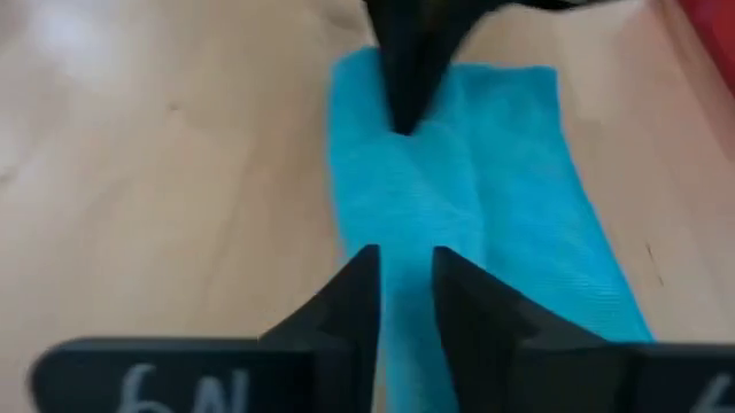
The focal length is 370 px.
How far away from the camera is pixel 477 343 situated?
0.072 metres

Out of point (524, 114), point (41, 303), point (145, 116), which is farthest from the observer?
point (524, 114)

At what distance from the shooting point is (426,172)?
0.180 m

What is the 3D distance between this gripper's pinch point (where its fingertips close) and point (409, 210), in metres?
0.062

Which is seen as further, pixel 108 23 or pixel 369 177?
pixel 108 23

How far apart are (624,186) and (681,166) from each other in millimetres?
50

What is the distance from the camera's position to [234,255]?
0.156 m

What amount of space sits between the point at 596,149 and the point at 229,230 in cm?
21.0

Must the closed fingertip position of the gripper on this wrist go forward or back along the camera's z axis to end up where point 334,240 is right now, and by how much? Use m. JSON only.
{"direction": "forward", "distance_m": 0.057}

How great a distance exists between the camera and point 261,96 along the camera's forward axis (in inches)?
8.00

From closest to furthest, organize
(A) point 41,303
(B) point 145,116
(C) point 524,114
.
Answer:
(A) point 41,303, (B) point 145,116, (C) point 524,114

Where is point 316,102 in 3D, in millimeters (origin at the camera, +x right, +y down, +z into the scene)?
(-29, -58, 207)

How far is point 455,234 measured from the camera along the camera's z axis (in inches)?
6.44

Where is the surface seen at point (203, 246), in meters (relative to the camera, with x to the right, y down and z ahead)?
(-0.069, 0.016, 0.156)

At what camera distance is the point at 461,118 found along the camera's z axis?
201 mm

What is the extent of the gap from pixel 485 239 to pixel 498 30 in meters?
0.180

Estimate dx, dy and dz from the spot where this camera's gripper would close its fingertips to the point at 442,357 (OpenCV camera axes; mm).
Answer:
(17, 38, 29)

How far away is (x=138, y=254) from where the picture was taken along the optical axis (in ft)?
0.493

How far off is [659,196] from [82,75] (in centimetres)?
32.2

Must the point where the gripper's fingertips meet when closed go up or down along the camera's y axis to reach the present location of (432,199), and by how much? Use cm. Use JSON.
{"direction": "up", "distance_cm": 2.2}

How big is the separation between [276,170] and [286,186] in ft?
0.036

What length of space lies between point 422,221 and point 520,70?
0.135 metres

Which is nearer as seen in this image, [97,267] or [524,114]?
[97,267]

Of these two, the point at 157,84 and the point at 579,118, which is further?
the point at 579,118

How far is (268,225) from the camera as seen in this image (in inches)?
6.49

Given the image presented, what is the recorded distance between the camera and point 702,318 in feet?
0.565

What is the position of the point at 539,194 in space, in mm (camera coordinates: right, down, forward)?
(86, -7, 188)
